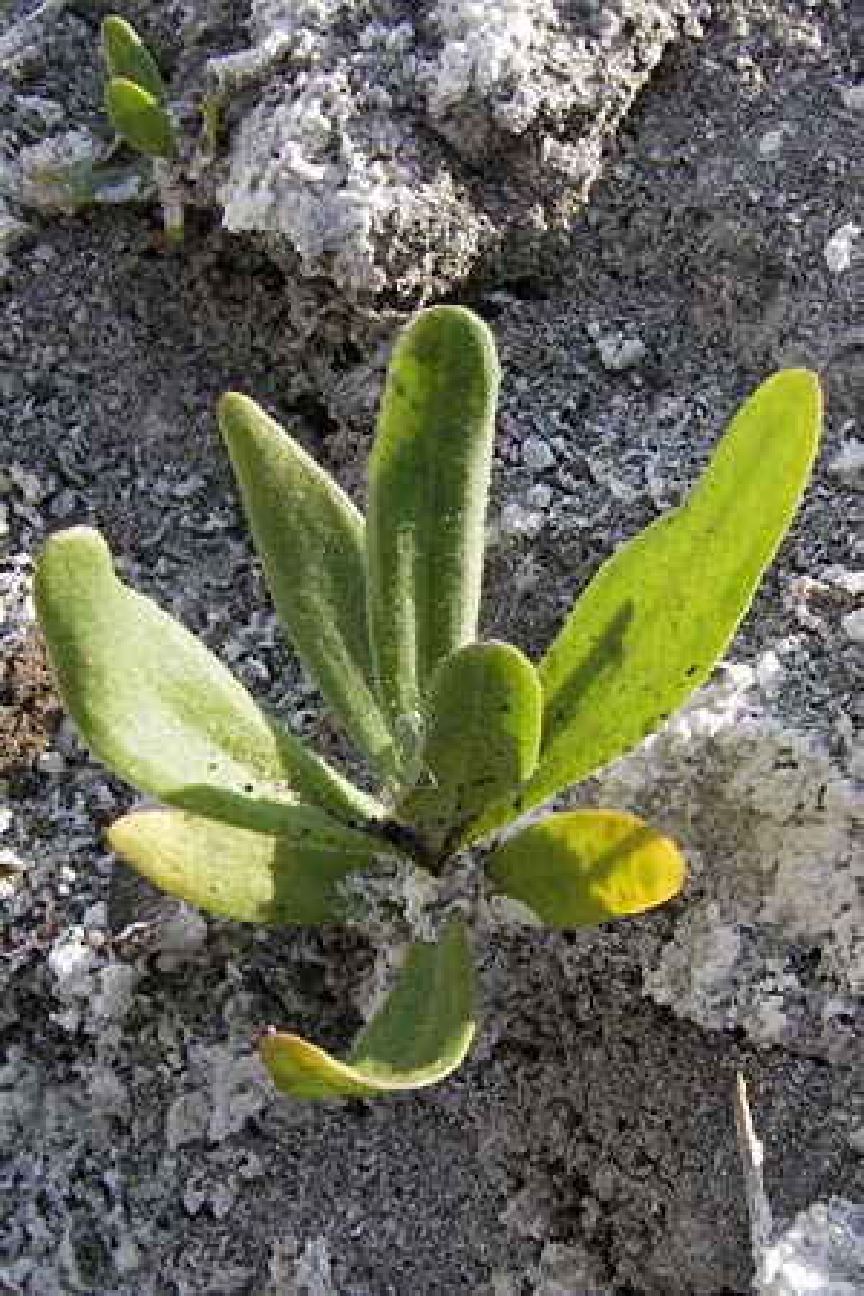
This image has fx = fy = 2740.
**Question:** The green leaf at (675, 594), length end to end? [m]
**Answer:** 0.068

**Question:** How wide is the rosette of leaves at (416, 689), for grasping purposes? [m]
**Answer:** 0.102

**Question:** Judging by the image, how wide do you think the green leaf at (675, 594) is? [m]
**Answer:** 0.017

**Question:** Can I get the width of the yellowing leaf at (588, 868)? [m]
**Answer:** 0.014

